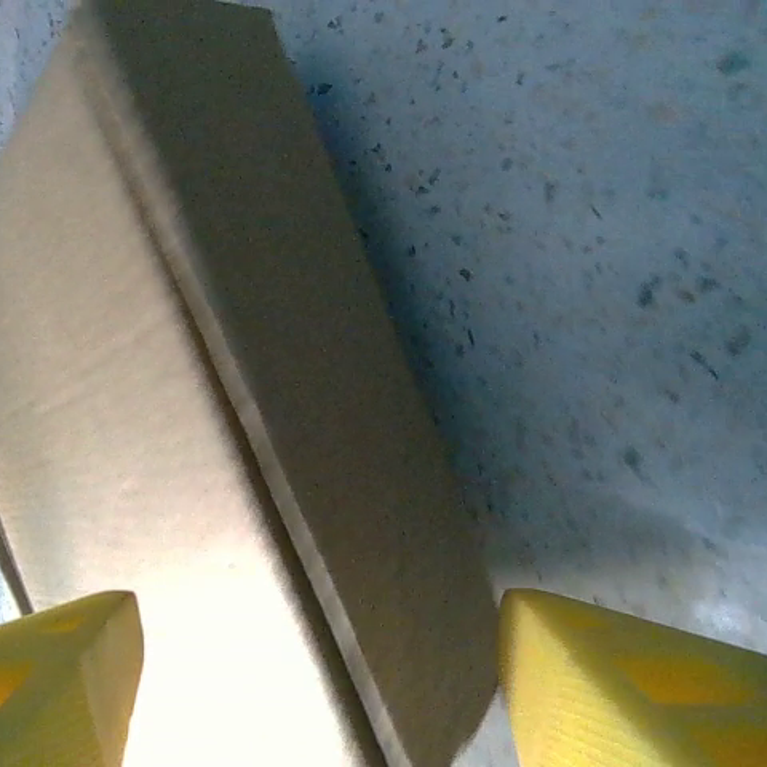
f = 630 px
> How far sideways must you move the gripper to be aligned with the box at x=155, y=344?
It comes to 0.029 m left.
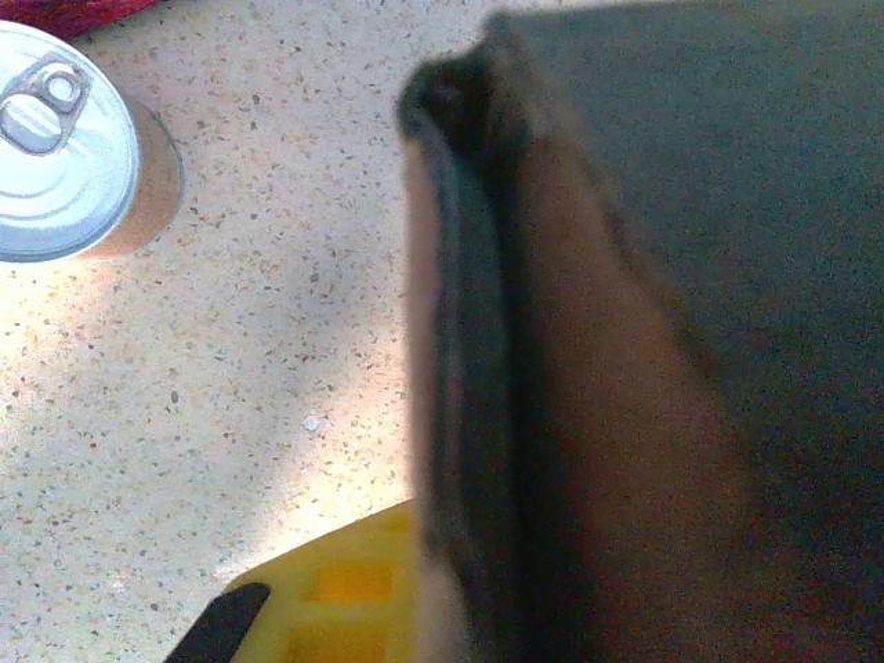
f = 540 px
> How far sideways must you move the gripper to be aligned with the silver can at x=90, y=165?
It comes to 0.120 m left.
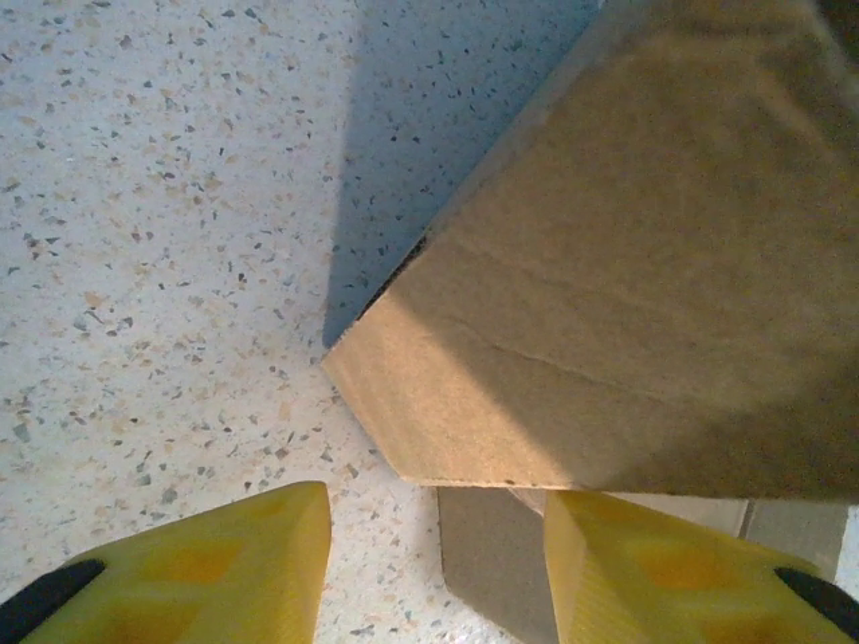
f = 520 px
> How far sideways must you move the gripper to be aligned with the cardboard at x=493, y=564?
It comes to 0.017 m right.
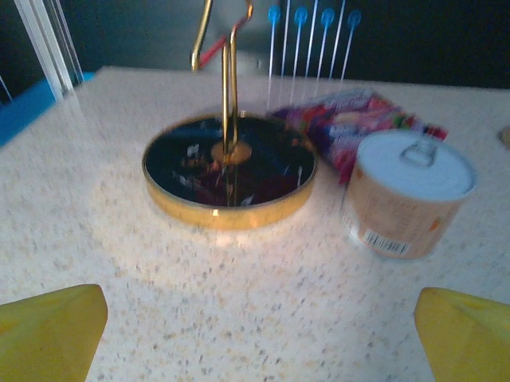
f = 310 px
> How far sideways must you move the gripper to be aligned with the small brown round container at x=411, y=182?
It comes to 0.093 m right.
